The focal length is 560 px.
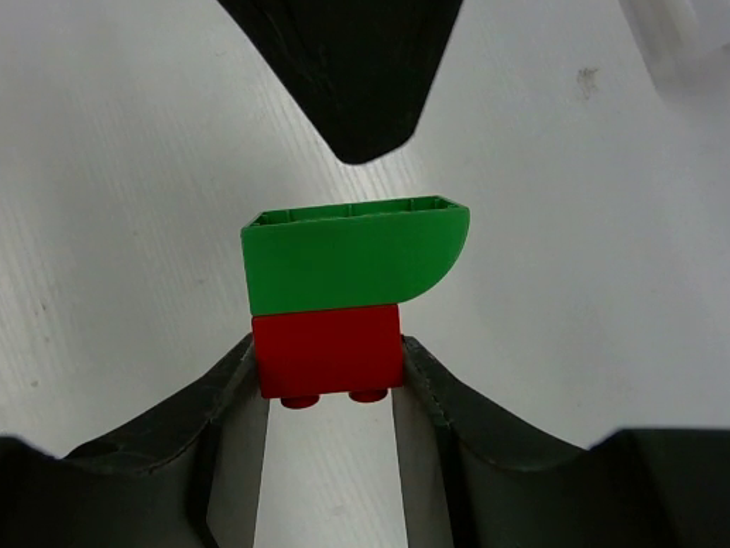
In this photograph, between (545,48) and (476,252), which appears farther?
(545,48)

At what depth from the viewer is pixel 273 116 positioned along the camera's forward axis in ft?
0.931

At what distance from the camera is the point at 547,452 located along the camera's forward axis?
0.072 metres

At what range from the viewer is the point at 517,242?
30.4 cm

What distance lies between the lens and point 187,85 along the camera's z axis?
276mm

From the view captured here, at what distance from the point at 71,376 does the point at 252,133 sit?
146 millimetres

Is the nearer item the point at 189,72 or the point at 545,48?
the point at 189,72

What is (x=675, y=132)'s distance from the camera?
1.095 feet

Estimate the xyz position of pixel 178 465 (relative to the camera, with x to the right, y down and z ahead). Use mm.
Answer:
(-23, 23, 66)

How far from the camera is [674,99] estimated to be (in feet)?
1.103

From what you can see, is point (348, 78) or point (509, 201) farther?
point (509, 201)

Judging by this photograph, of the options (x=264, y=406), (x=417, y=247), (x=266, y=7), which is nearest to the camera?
(x=266, y=7)

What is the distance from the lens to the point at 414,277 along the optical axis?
0.118 metres

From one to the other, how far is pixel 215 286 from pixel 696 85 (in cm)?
30.4

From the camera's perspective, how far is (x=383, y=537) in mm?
270

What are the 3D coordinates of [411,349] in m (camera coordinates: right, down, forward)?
(0.011, 0.017, 0.130)

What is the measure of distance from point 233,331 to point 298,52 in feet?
0.679

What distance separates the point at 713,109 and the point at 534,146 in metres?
0.121

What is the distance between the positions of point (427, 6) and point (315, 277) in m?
0.059

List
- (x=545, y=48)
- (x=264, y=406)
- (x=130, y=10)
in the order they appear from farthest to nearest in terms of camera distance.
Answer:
(x=545, y=48)
(x=130, y=10)
(x=264, y=406)

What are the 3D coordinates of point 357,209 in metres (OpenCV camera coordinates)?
(-0.002, -0.016, 0.142)

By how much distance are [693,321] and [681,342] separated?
0.049ft

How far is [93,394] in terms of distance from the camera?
9.82 inches
